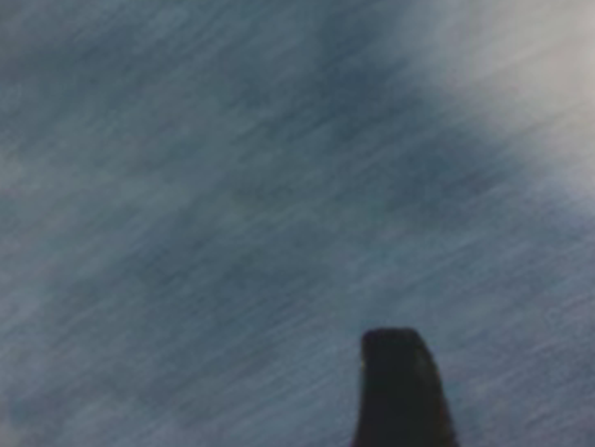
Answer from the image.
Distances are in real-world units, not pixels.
How distant is the point at x=353, y=341 from the point at x=87, y=56? No need to be exact.
0.08 meters
Tell me the distance between the camera and the point at x=35, y=126. No need to be exact.
0.21 meters
what is distance of the point at x=353, y=341 to the camera
No need to be exact.
0.20 meters
